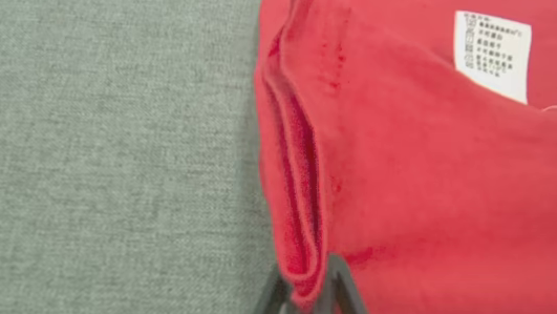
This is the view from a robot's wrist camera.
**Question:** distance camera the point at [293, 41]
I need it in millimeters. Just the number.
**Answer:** 176

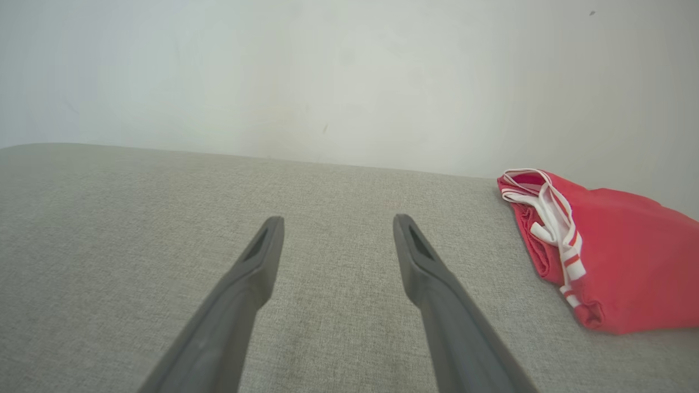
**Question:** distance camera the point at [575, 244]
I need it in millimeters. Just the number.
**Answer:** 200

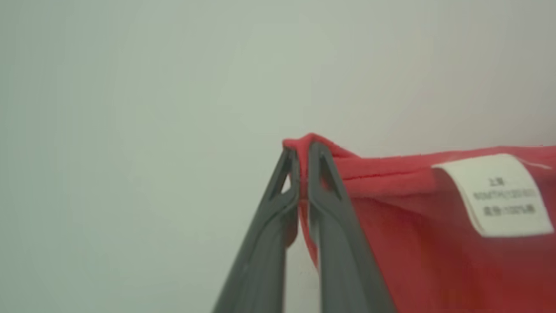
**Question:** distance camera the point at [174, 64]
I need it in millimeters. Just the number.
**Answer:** 249

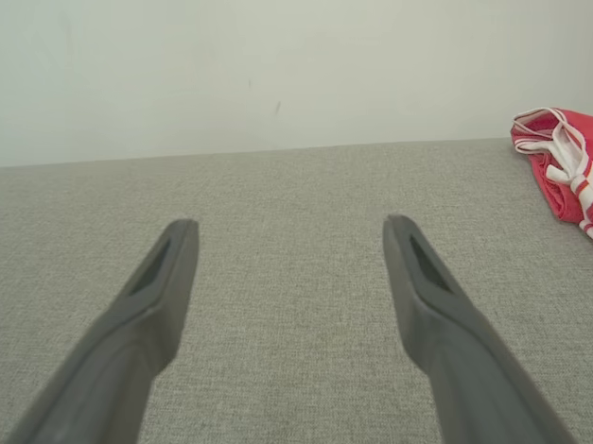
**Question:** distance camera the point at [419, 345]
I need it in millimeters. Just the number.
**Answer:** 87

